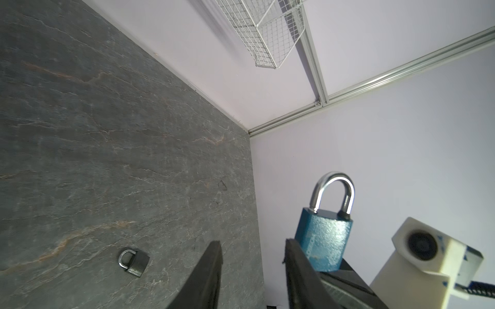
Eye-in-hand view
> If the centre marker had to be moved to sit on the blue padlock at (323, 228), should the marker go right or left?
Right.
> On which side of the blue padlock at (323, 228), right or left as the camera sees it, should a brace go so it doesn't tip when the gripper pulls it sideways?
Left.
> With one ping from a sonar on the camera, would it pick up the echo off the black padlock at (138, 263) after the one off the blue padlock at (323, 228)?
Yes.
